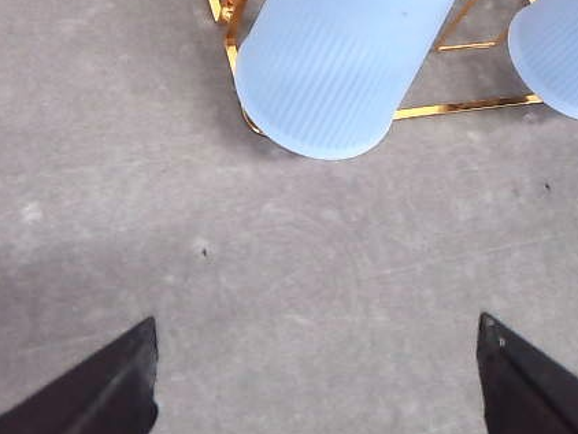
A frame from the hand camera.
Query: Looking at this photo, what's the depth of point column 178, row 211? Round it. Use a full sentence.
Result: In this image, the depth of point column 178, row 211 is roughly 31 cm.
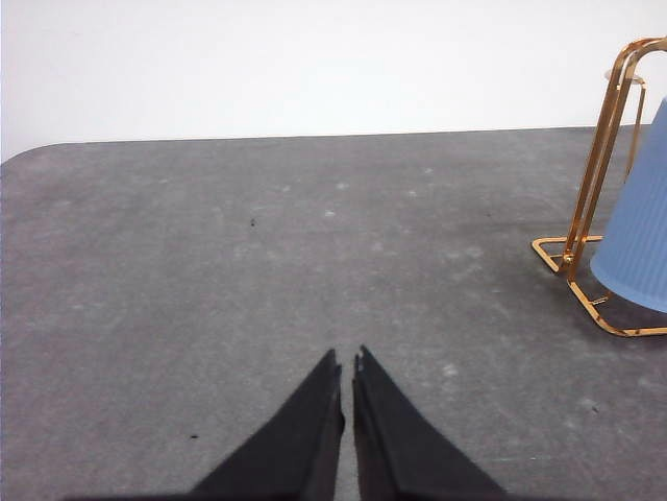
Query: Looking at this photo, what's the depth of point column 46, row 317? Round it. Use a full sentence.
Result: In this image, the depth of point column 46, row 317 is roughly 34 cm.
